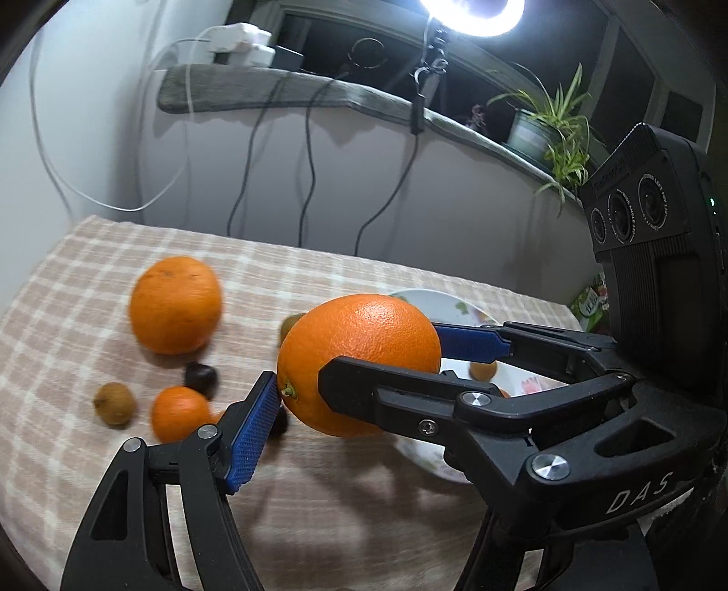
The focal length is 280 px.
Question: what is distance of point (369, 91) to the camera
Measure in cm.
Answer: 32.6

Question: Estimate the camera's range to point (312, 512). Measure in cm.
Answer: 12.4

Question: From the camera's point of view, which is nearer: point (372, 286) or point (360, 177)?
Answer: point (372, 286)

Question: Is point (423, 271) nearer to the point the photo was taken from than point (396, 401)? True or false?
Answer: False

